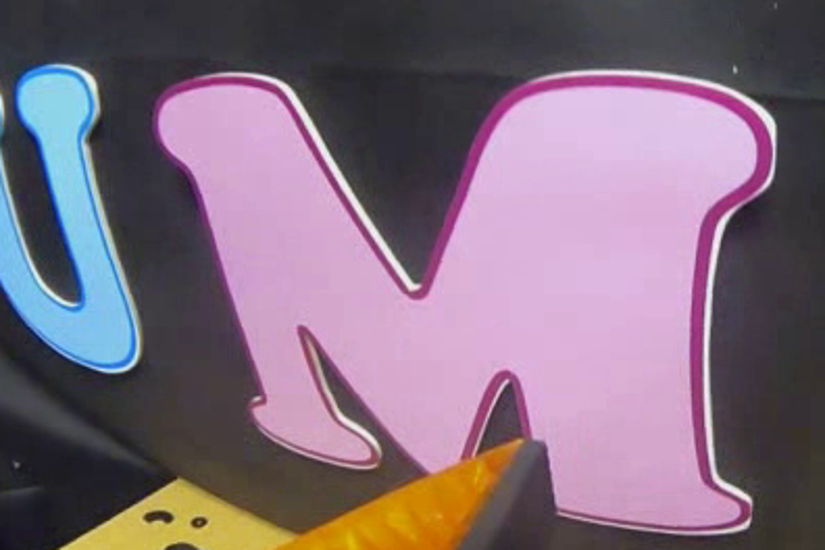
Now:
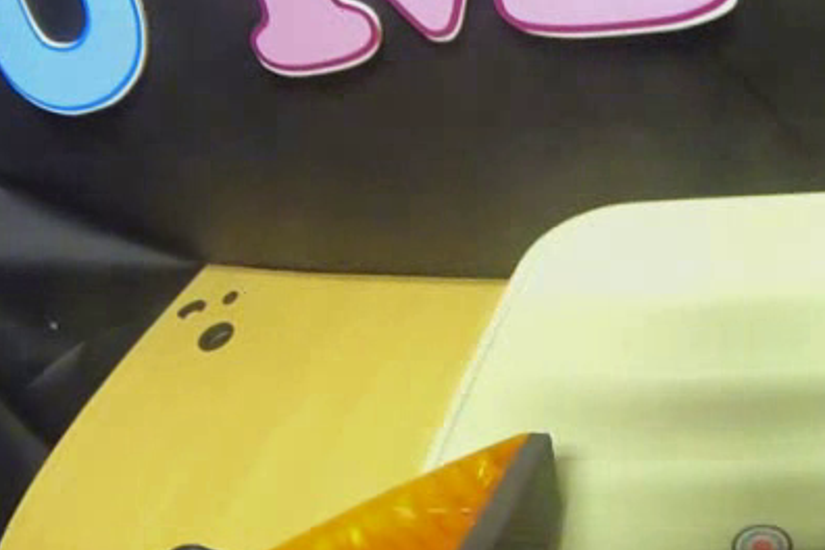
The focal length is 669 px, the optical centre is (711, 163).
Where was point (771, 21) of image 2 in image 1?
[781, 540]
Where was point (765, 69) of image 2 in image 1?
out of view
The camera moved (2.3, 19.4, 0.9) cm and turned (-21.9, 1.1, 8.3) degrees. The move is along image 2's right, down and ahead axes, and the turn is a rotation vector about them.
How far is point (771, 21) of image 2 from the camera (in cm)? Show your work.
Match in image 1: (781, 540)
Lens distortion: too large to triangulate
Estimated depth ≈ 38.8 cm
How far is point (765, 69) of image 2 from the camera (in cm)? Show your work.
Match in image 1: out of view, so can't triangulate
Estimated depth ≈ 41.2 cm
